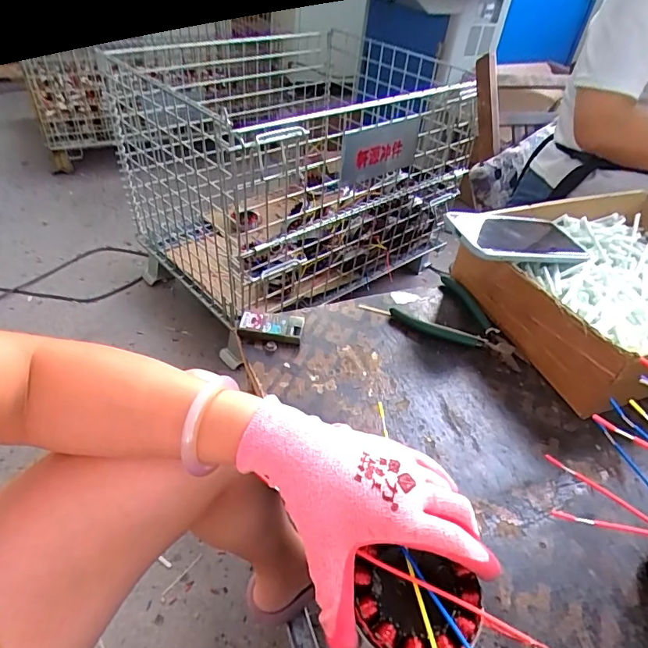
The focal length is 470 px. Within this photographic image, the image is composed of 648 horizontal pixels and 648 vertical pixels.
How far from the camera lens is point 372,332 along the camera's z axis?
0.524 meters

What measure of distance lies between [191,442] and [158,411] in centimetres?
3.0

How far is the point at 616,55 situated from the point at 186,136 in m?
0.847

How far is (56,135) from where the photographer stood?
1.858 metres

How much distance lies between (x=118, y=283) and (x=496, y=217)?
47.98 inches

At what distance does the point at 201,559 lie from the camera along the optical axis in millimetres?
867

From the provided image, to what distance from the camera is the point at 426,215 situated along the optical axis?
139.0 centimetres

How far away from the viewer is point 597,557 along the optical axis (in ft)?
1.185

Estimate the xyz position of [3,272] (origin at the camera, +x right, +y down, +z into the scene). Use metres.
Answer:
(-0.997, -0.159, 1.463)

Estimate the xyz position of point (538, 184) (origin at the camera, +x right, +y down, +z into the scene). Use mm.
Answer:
(460, -299, 1010)

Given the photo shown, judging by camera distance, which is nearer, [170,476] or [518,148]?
[170,476]

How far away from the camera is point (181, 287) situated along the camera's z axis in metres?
1.463

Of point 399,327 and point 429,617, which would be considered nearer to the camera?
point 429,617

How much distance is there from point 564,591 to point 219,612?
659mm

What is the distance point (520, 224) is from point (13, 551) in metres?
0.577

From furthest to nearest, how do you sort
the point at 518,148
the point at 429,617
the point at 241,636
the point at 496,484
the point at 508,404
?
the point at 518,148, the point at 241,636, the point at 508,404, the point at 496,484, the point at 429,617

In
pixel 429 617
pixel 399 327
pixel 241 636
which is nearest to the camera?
pixel 429 617

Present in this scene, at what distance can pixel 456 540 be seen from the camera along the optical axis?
11.42 inches

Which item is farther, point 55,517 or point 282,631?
point 282,631

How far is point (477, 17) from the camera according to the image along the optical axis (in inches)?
62.61

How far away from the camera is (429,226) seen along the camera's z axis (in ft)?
4.748

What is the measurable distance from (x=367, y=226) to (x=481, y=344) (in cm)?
80.4

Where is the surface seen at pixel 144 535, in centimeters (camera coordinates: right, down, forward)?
(-13.6, 16.0, 35.6)
